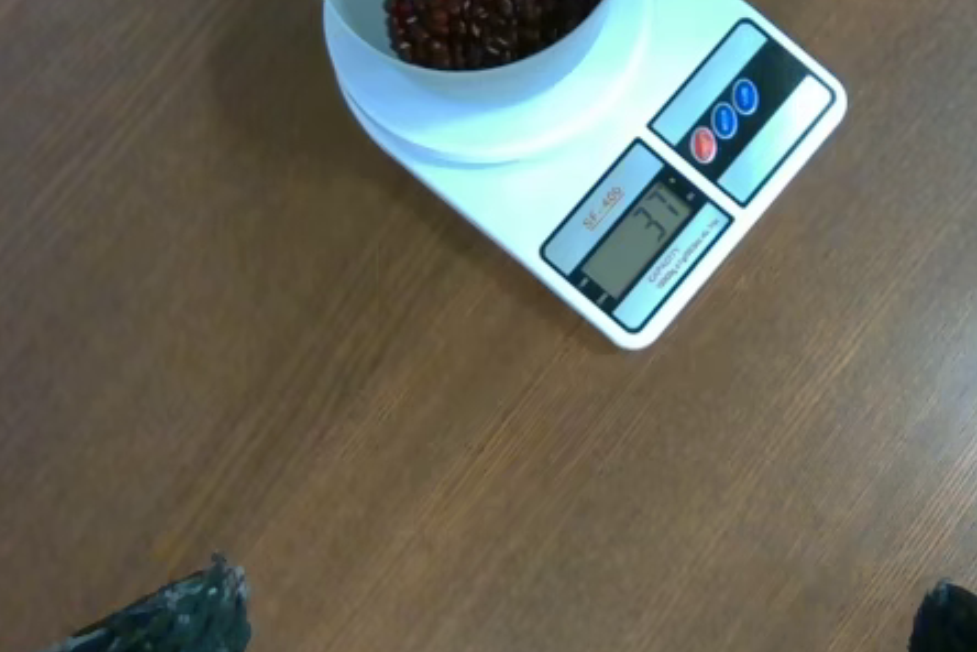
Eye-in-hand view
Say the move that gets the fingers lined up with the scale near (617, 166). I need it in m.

0.011 right, 0.013 up

